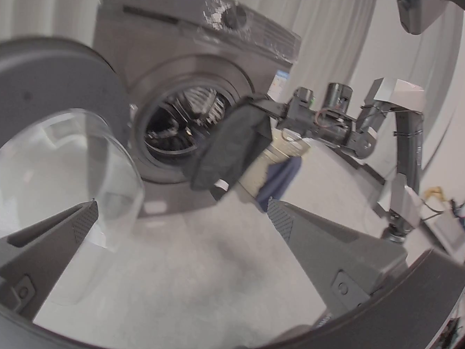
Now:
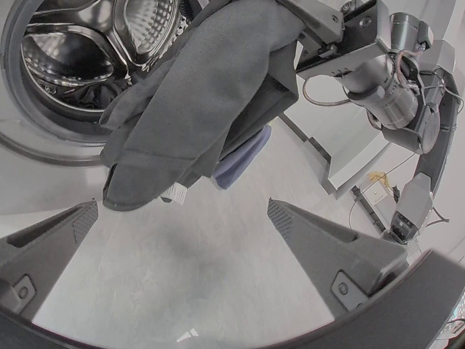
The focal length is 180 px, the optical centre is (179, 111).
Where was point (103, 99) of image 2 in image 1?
[175, 144]
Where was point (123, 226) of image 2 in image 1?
[185, 233]
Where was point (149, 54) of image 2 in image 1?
[201, 114]
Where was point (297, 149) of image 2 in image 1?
[349, 177]
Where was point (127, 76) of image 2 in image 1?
[187, 128]
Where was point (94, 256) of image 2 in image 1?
[164, 251]
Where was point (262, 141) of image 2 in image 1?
[294, 168]
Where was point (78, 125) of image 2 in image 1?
[164, 160]
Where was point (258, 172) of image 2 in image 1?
[302, 200]
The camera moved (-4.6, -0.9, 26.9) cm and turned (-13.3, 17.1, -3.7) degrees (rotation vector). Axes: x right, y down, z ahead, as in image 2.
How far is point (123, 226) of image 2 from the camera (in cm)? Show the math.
Same point in image 1: (185, 233)
Lens distortion: too large to triangulate
Depth by eye ≈ 49.0 cm
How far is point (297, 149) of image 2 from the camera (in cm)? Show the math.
Same point in image 1: (349, 177)
Lens distortion: too large to triangulate
Depth by eye ≈ 177.6 cm
